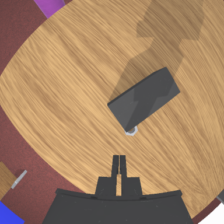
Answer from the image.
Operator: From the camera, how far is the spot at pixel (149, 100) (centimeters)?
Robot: 13.7 cm
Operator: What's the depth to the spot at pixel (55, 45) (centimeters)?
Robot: 15.8 cm
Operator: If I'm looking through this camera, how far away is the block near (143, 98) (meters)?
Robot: 0.137 m
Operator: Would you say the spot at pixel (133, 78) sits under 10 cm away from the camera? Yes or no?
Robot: No
